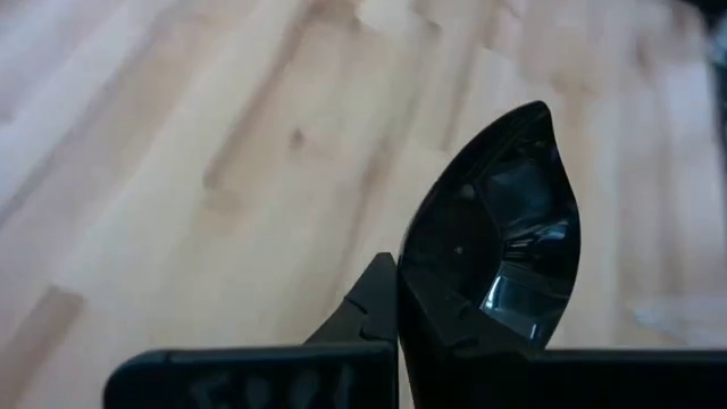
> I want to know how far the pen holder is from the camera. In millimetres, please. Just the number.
not visible
> What depth would a depth sensor at the camera report for the glossy black leaf-shaped mini plate, in millimetres? Just the number.
128
